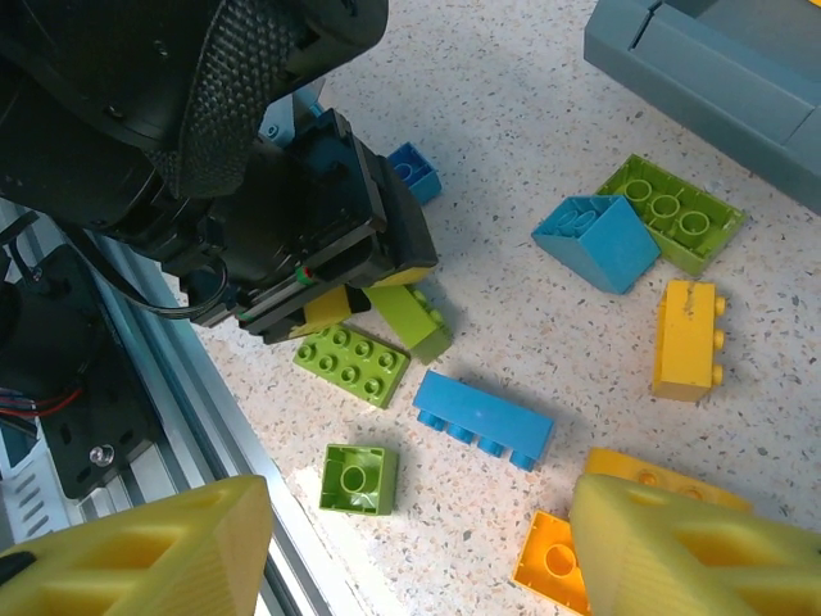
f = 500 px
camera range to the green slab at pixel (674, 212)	24.7 centimeters.
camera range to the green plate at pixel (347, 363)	28.2 centimeters.
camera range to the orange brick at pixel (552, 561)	21.0 centimeters.
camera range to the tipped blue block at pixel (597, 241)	24.0 centimeters.
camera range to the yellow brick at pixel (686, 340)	21.5 centimeters.
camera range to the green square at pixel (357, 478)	25.2 centimeters.
